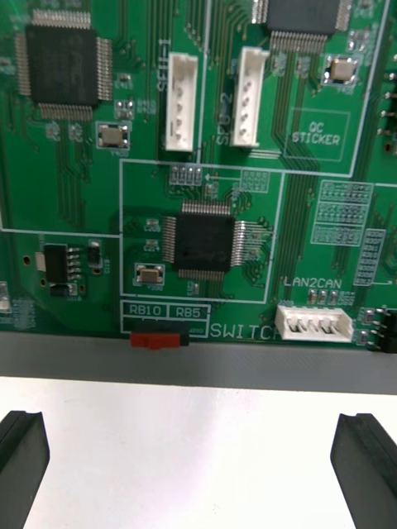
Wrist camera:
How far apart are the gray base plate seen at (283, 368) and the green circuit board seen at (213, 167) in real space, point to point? Approx. 4.1 centimetres.
